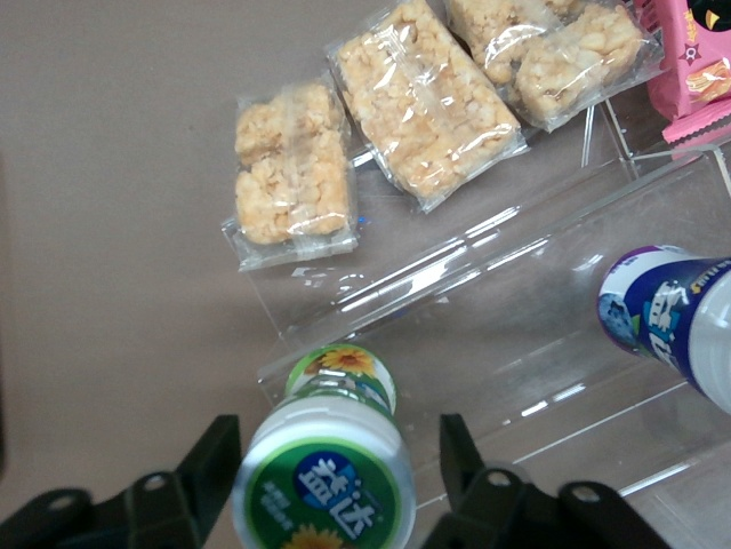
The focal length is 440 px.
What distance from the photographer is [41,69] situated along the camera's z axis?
282mm

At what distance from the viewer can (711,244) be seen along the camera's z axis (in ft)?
0.700

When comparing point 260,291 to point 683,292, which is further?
point 260,291

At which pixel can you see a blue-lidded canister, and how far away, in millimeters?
(669, 321), 150 millimeters

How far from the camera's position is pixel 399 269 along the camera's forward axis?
0.950 feet

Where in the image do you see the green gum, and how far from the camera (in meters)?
[329, 459], 0.124 meters

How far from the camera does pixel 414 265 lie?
0.289 meters

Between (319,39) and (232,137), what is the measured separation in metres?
0.083

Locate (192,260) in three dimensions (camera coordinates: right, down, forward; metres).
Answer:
(-0.119, -0.010, 0.293)

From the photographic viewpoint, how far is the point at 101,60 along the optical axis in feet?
0.922

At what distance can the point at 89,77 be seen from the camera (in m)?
0.282

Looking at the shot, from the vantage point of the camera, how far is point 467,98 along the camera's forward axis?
23.1cm

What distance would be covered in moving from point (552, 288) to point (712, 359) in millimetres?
163

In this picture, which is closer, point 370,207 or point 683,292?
point 683,292

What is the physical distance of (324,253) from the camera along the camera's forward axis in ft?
0.766

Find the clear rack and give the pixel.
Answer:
[514,332]

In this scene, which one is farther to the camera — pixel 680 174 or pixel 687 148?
pixel 687 148

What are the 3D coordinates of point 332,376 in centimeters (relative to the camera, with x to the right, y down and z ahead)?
(-1.4, 3.8, 16.5)

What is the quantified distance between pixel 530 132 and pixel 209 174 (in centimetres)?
20.4

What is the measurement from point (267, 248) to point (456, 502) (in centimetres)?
16.3
